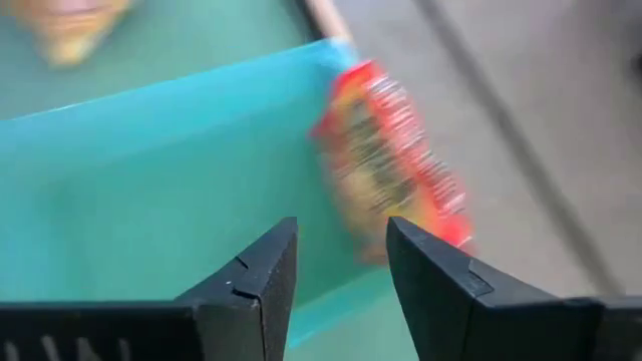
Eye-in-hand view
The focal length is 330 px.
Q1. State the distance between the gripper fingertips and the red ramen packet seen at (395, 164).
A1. 11.2 centimetres

